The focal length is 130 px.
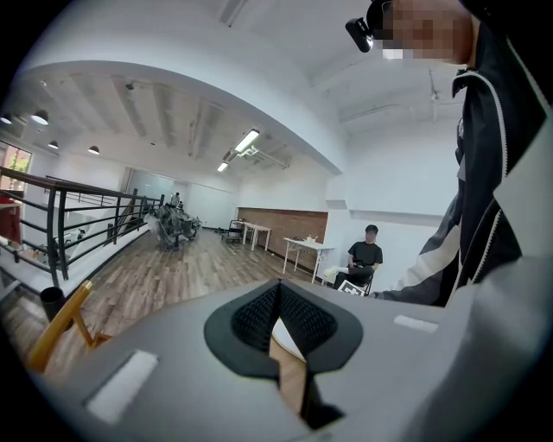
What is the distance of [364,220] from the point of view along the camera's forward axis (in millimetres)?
2084

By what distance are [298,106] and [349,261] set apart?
2374 mm

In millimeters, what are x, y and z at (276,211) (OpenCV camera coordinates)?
(-56, -170, 4139)

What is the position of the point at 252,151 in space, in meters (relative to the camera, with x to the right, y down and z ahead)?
(-0.689, -1.727, 3.208)

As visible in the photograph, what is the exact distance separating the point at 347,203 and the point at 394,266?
4.318 feet

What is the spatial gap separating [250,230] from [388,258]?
4.409 m

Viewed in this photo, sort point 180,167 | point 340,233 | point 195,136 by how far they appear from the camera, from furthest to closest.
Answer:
point 180,167 > point 195,136 > point 340,233

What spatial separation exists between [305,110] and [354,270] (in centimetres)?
224.8

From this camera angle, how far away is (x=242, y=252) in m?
3.517

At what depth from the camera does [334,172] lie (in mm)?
2206

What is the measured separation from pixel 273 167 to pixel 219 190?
2.602 meters

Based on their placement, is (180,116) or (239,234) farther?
(239,234)

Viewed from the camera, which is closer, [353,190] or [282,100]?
[282,100]

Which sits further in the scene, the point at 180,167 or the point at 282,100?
the point at 180,167

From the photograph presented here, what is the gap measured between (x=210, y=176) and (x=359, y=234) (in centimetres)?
564.7

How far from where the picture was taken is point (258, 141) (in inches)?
131.25

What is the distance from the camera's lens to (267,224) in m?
4.442

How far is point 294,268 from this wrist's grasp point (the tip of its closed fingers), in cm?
308.3

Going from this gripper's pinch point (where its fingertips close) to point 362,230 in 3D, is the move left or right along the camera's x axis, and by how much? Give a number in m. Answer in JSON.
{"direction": "right", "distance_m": 1.488}

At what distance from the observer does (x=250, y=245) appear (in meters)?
4.557

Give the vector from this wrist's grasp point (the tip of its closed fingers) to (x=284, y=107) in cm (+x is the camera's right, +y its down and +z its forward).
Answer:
(6.4, -136.9, 118.5)

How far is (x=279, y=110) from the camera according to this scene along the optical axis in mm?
1254

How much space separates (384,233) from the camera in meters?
1.789

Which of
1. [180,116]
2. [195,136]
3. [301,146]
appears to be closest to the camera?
[301,146]

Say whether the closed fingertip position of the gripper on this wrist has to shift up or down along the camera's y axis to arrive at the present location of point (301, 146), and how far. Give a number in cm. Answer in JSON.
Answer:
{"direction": "up", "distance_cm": 102.8}

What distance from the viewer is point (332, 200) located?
2312 millimetres

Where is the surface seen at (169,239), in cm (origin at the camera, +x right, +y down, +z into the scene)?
(-228.2, 48.9, 223.7)
